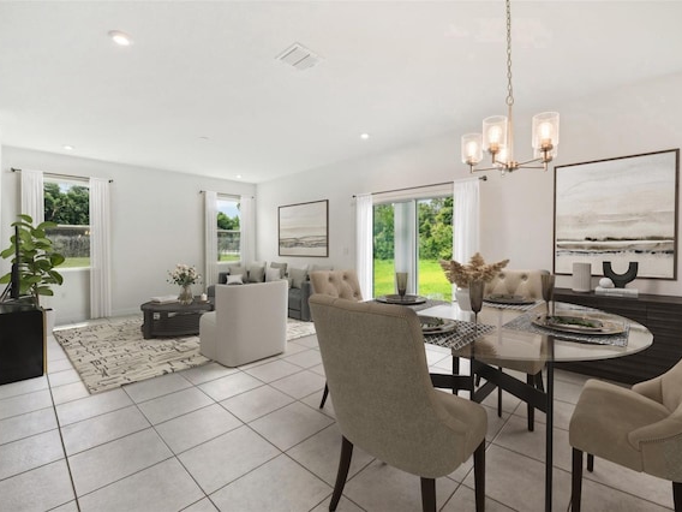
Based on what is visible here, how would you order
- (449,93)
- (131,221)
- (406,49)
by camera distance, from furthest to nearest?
(131,221)
(449,93)
(406,49)

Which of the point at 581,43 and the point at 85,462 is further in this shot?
the point at 581,43

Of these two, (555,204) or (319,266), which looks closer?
(555,204)

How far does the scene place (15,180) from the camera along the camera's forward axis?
193 inches

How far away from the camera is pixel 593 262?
124 inches

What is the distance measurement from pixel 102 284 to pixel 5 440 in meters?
4.01

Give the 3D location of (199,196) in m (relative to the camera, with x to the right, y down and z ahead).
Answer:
(-2.94, -1.24, 6.77)

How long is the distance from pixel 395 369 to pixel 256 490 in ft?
3.68

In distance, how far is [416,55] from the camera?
2.49 m

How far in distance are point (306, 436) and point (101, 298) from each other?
16.9 feet

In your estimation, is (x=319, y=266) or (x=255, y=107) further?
(x=319, y=266)

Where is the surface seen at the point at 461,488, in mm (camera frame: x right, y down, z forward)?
(616, 1180, 1608)

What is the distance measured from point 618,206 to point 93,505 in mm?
4442

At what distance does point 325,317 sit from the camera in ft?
4.10

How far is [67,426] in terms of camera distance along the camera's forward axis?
2.22 m

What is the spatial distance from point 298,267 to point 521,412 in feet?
14.9

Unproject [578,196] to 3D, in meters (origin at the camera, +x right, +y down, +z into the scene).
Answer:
(2.43, -0.61, 3.21)

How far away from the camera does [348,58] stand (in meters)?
2.54

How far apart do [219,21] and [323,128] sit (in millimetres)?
2003

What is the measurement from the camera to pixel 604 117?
308 cm

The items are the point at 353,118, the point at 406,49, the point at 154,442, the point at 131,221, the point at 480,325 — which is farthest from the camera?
the point at 131,221

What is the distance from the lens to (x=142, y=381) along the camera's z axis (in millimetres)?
2924

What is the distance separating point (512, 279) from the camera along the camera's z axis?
2.66 m
